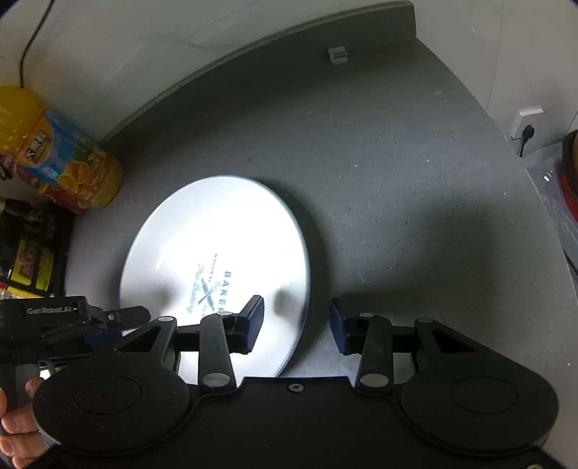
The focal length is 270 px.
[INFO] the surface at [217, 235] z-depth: 20.5 cm.
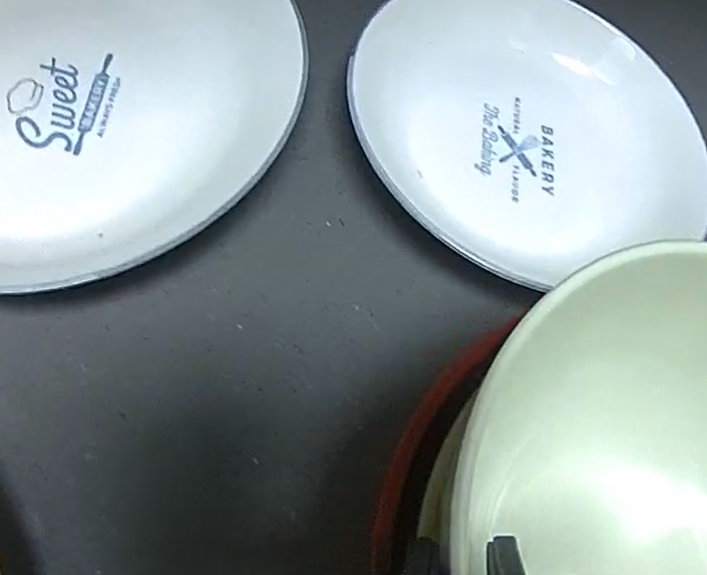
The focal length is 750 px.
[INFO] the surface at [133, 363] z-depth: 25.4 cm.
